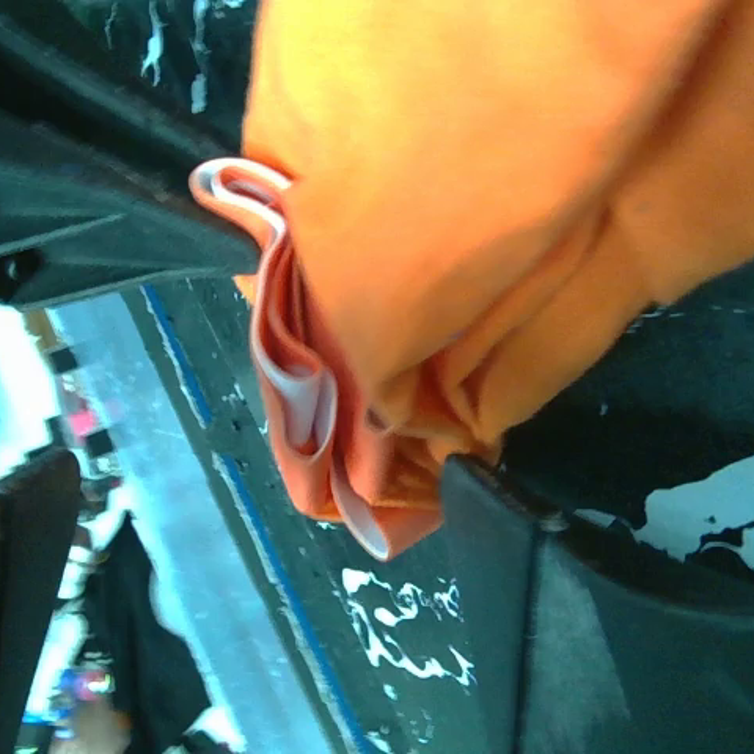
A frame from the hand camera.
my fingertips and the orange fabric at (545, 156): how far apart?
From the fingertips, the distance to the orange fabric at (545, 156) comes to 91 millimeters.

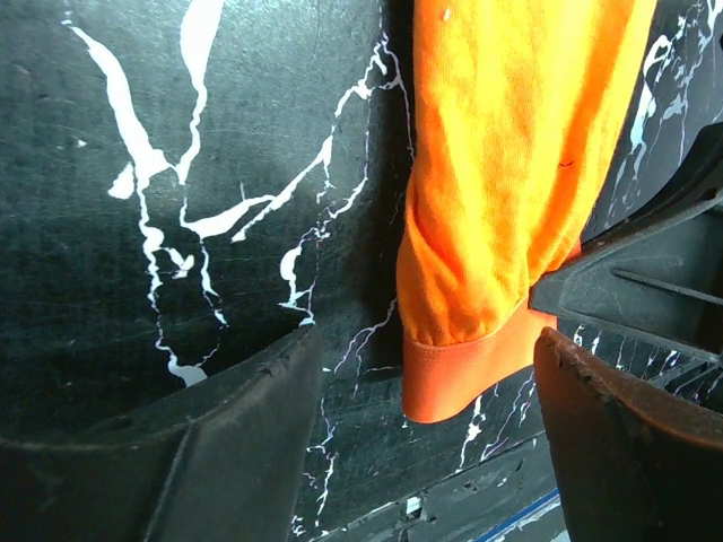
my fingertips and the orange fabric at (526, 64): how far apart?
From the fingertips, the distance to the orange fabric at (526, 64) comes to 84 millimeters.

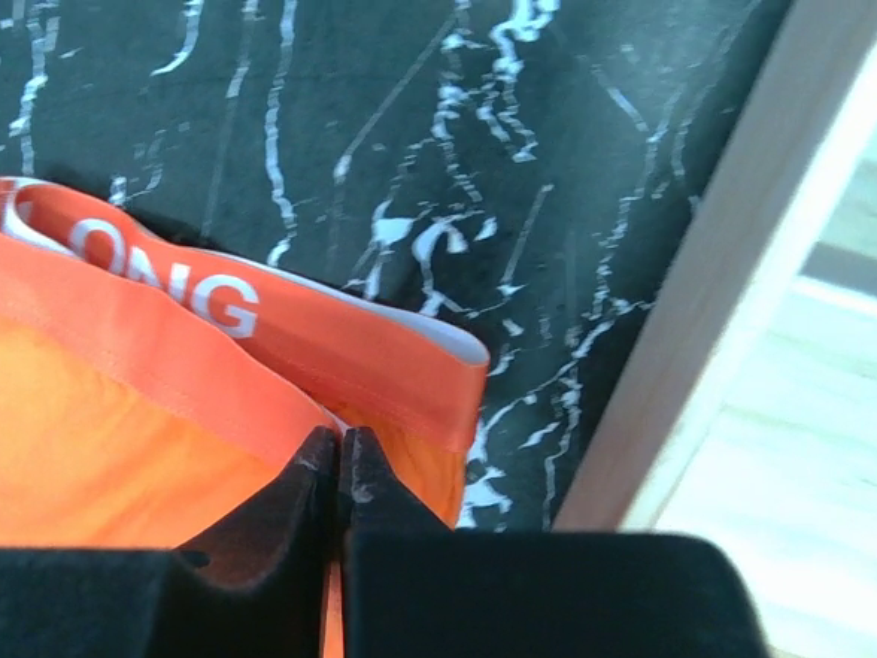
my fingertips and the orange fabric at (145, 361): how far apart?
From the fingertips, the distance to the orange fabric at (145, 361) comes to 67 millimeters.

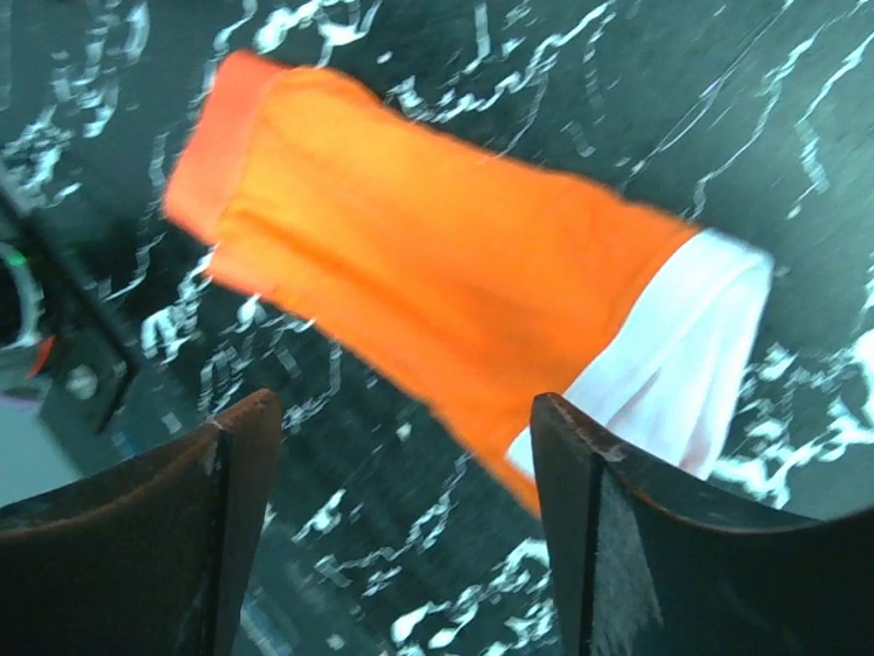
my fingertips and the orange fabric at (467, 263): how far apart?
From the fingertips, the distance to the orange fabric at (467, 263) comes to 74 millimeters.

